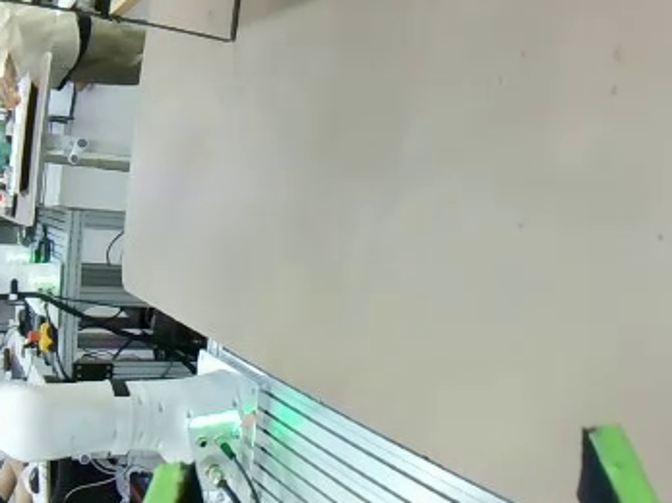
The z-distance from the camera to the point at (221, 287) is 83.4 cm.
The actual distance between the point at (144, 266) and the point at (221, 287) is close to 31.5 cm.
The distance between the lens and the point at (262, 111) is 76.6 cm.
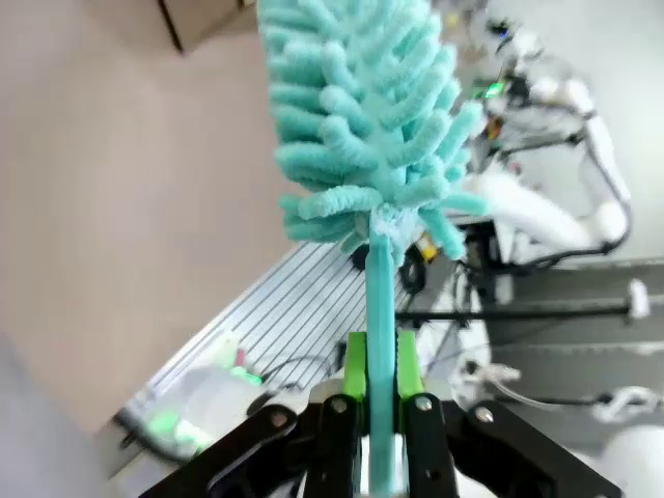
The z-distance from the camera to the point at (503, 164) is 244.6 cm.
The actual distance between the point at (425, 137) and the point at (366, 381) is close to 8.5 cm.
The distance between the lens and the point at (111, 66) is 40.0 cm.
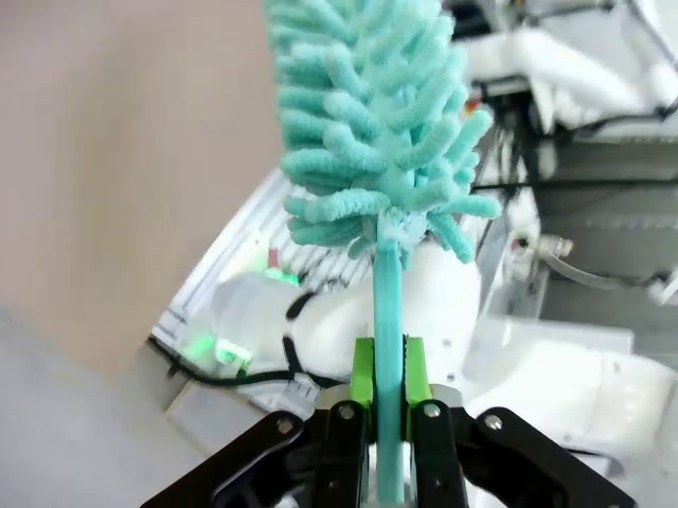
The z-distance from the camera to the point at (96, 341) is 34.8 cm.
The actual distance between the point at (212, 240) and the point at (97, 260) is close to 14.3 cm.
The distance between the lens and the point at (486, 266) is 109.4 cm.
